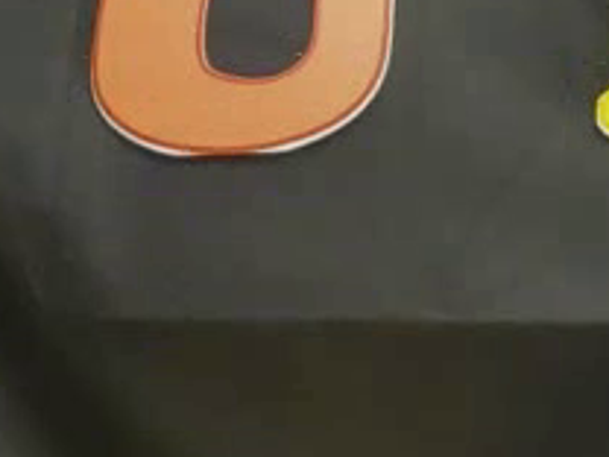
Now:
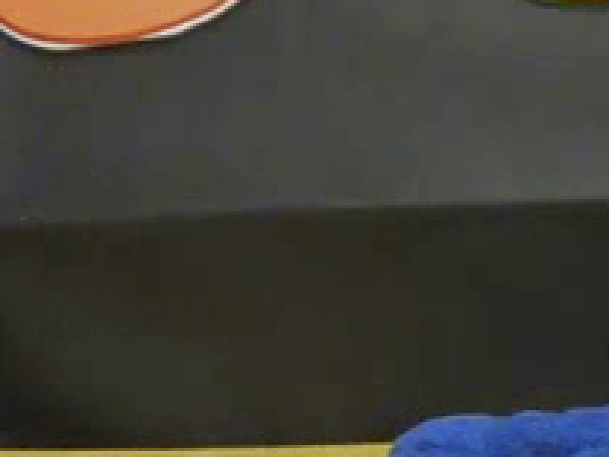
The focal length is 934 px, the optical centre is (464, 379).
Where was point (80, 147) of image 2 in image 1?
[195, 249]
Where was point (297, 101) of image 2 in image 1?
[398, 220]
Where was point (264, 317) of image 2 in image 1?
[364, 410]
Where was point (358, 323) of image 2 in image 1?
[447, 418]
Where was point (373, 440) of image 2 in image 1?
out of view
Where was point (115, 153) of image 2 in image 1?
[229, 257]
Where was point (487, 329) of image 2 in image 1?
[558, 426]
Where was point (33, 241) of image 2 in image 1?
[148, 332]
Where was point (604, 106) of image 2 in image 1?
out of view
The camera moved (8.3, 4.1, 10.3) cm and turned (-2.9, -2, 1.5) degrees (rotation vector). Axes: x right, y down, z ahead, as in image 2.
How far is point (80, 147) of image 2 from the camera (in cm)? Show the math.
Same point in image 1: (195, 249)
Lens distortion: too large to triangulate
Depth ~ 61.5 cm
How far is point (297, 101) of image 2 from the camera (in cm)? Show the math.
Same point in image 1: (398, 220)
Lens distortion: too large to triangulate
Depth ~ 60.4 cm
